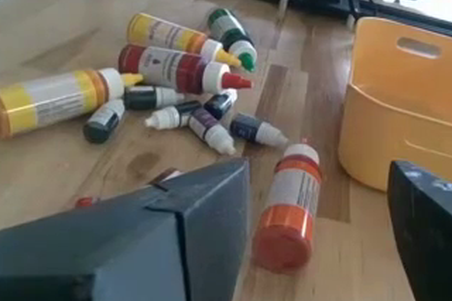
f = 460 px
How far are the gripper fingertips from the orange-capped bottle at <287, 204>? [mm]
The Euclidean distance from the gripper fingertips to the orange-capped bottle at <287, 204> is 170 millimeters.
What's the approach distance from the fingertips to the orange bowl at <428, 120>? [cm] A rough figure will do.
Ignoring sideways offset, the orange bowl at <428, 120> is ahead of the fingertips along the tool axis by 18 centimeters.
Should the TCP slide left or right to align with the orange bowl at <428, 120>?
To bring the tool in line with the orange bowl at <428, 120>, nudge it right.
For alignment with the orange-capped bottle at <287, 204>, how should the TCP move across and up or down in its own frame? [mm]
In the tool frame, pointing the fingers straight at the orange-capped bottle at <287, 204> calls for a shift of 6 millimeters left and 98 millimeters down.
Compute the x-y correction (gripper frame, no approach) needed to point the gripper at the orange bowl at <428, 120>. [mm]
To line the gripper up with the orange bowl at <428, 120> in its own frame, it should move 87 millimeters right and 63 millimeters down.
